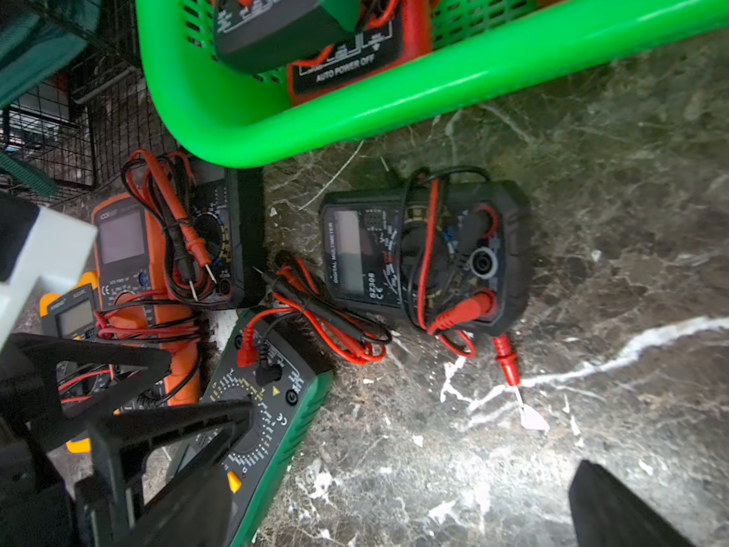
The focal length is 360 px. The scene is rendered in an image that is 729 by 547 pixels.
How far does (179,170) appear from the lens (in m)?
0.28

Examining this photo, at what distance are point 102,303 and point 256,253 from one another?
146 millimetres

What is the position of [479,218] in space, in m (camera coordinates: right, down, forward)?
(0.050, -0.022, 0.153)

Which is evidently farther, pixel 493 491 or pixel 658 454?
pixel 493 491

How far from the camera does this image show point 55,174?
436 mm

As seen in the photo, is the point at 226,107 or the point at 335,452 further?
the point at 335,452

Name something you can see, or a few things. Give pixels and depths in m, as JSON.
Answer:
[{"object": "black multimeter", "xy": [423, 256], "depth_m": 0.166}]

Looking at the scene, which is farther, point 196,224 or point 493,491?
point 196,224

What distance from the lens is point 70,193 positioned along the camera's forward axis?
420 mm

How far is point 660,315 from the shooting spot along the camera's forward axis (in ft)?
0.53

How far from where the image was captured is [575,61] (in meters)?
0.10

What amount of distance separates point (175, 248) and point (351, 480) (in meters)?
0.19

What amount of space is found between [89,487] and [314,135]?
15.3cm

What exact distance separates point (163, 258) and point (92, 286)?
14.0cm

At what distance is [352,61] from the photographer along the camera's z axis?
19.5 centimetres

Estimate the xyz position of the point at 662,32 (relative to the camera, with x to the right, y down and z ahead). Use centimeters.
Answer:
(7.8, -5.9, 8.9)

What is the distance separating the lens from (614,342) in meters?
0.17

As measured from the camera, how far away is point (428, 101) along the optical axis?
120 millimetres
